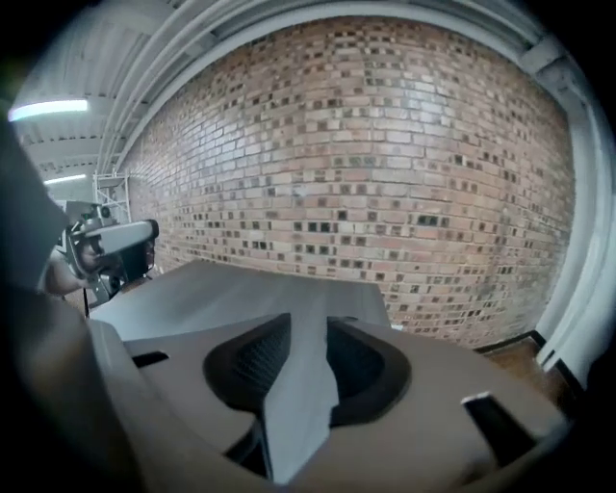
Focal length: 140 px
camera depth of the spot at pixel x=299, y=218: 0.730 meters
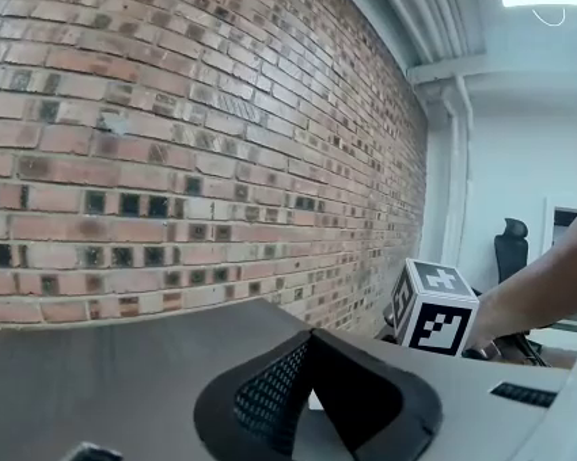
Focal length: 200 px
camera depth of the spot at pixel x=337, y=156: 0.869 meters
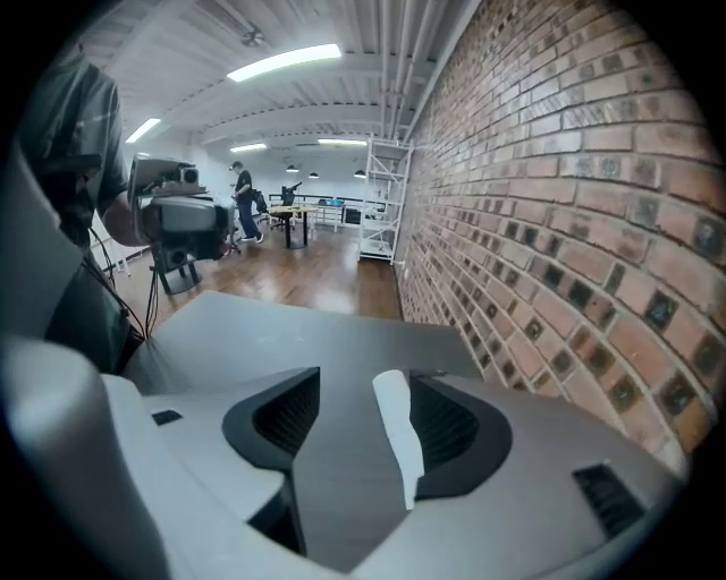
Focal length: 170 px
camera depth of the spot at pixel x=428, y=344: 0.386 meters
